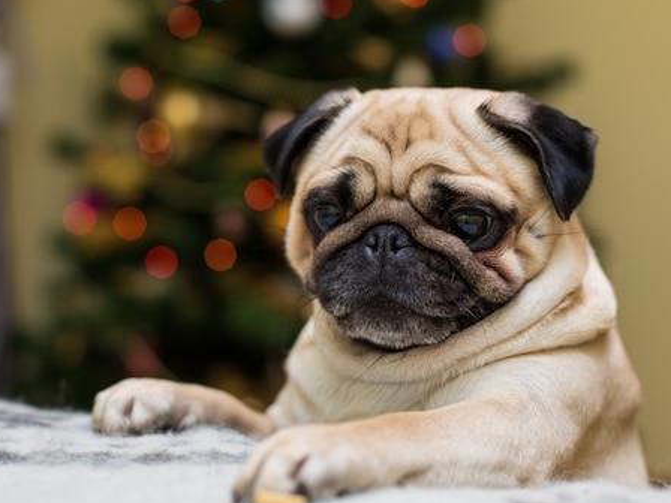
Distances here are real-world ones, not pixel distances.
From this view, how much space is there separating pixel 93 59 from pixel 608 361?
146 inches

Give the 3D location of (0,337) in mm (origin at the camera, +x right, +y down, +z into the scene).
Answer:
(-1398, 360, 4356)

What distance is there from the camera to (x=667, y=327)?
13.2 feet

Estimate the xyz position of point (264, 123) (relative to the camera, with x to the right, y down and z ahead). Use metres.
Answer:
(-0.25, -0.45, 3.68)

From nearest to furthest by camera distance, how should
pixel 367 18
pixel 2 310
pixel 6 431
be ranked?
pixel 6 431, pixel 367 18, pixel 2 310

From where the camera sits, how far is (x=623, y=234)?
13.5 feet

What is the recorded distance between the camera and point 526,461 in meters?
1.24

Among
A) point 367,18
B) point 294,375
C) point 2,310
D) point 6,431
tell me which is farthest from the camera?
point 2,310

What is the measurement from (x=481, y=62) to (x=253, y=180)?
922mm

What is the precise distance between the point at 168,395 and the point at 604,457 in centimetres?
62

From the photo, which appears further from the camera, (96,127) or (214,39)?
(96,127)

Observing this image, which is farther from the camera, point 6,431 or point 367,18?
point 367,18

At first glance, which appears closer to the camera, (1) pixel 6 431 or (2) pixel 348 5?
(1) pixel 6 431

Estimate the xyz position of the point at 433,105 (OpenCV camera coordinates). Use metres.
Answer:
(0.15, -0.22, 1.56)

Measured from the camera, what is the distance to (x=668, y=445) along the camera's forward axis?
13.1ft

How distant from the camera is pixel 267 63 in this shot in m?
3.67

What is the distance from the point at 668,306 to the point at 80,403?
89.9 inches

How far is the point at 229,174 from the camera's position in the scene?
12.0 feet

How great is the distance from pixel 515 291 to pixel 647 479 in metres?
0.39

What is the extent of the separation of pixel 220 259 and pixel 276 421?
2150 mm

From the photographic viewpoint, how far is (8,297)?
459cm

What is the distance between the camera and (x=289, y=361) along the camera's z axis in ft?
5.47

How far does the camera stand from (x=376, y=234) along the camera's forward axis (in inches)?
56.4
